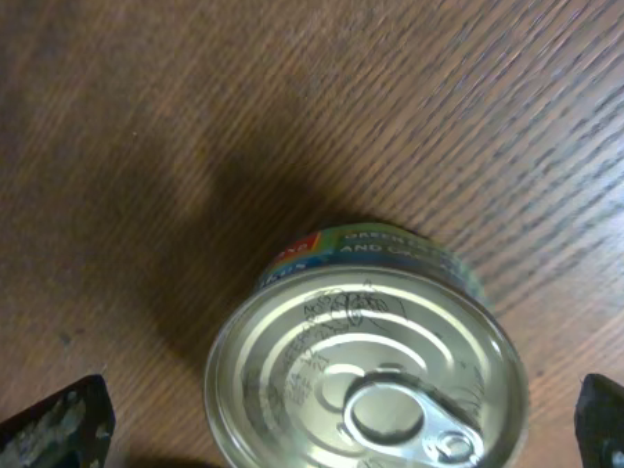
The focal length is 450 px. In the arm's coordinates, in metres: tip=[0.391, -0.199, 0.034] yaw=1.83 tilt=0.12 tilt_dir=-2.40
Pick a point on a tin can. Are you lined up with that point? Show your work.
Tin can: at (365, 380)
Spot straight below the gripper: (349, 369)
Error right in the image ≈ 0.003 m
Error up in the image ≈ -0.003 m
Image right, in the arm's axes = (cos(yaw), sin(yaw)) = (cos(1.83), sin(1.83)) = (-0.256, 0.967)
Image up, in the arm's axes = (-sin(yaw), cos(yaw)) = (-0.967, -0.256)
Move = error right × image right + error up × image up = 0.003 × (-0.256, 0.967) + (-0.003) × (-0.967, -0.256) = (0.002, 0.004) m
New position = tip + move = (0.391, -0.199) + (0.002, 0.004) = (0.393, -0.195) m
Length of the move = √(0.002² + 0.004²) = 0.004 m
Lined up (within 0.02 m)? 0.004 < 0.02, so yes
